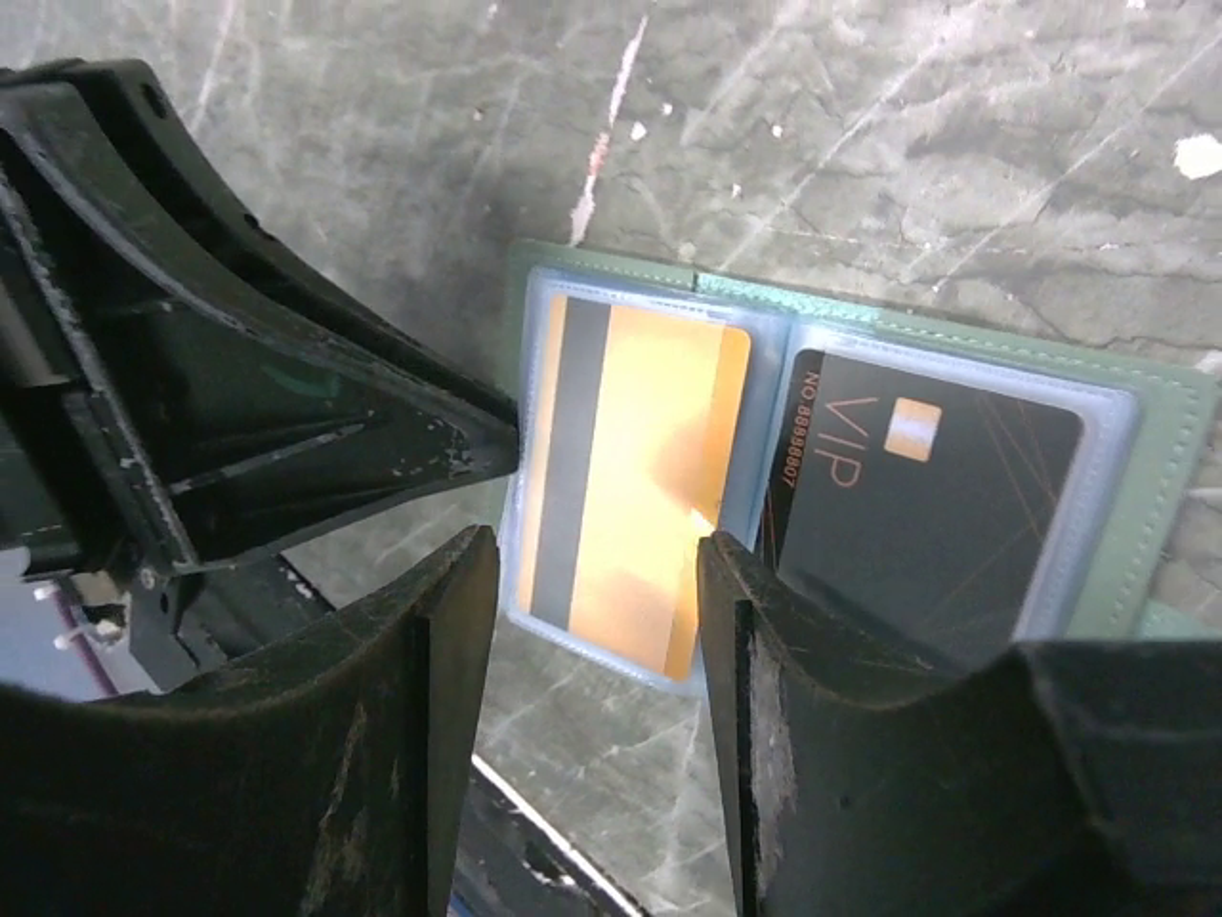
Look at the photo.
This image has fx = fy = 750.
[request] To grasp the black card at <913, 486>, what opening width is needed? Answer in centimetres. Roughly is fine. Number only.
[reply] 5
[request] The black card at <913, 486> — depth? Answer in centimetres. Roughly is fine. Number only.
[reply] 15
